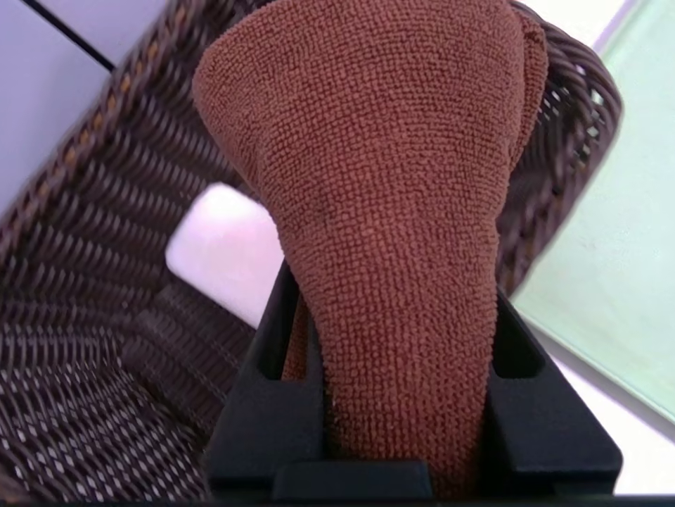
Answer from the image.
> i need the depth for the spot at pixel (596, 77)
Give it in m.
0.18 metres.
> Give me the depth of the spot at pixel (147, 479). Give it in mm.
235 millimetres.
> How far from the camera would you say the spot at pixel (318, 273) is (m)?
0.08 metres.
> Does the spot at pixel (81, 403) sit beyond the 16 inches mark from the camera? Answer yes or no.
No.
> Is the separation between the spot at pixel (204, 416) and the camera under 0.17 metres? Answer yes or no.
No.
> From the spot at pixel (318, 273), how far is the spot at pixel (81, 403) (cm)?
24 centimetres.
